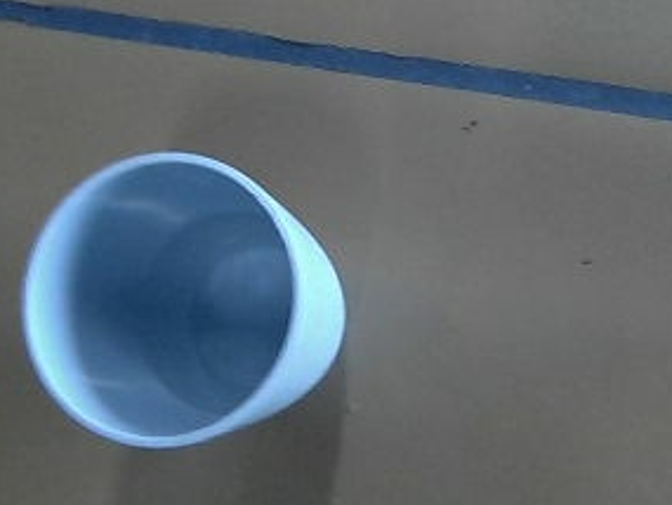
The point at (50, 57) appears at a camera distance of 43.4 centimeters.
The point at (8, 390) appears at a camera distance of 42.2 centimeters.
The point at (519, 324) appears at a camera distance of 38.3 centimeters.
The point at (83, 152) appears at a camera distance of 42.6 centimeters.
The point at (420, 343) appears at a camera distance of 39.0 centimeters.
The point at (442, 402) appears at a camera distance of 38.6 centimeters.
